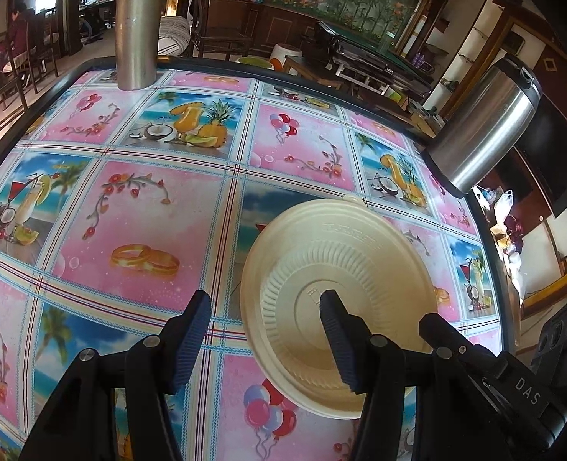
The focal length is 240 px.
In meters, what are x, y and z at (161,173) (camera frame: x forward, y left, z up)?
(0.191, 0.110, 0.053)

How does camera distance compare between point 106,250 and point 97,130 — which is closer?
point 106,250

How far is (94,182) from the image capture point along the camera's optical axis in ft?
0.535

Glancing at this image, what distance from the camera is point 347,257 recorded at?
0.189 m

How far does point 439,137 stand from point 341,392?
0.444 m

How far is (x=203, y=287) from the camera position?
154 millimetres

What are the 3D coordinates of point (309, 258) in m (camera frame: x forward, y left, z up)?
(0.183, -0.020, -0.022)

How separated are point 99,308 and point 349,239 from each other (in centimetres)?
19.4

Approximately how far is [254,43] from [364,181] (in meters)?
2.865

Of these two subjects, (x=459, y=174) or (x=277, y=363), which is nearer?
(x=277, y=363)

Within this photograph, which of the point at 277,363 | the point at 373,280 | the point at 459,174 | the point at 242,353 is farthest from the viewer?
the point at 459,174

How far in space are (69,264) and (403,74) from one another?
6.440 feet

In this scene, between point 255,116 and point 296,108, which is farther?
point 296,108

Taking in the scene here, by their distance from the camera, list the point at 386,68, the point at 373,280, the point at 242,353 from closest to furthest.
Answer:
the point at 242,353
the point at 373,280
the point at 386,68

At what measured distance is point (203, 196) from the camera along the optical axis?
192 millimetres

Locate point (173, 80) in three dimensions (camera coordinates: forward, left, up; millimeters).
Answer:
(279, 163, 232)

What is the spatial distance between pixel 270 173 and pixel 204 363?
7.02 inches

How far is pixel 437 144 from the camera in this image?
35.2 cm

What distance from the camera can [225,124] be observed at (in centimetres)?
25.0

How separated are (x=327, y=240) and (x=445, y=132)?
362 mm

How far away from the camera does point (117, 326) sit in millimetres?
119

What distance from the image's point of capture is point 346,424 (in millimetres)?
129

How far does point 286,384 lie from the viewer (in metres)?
0.094
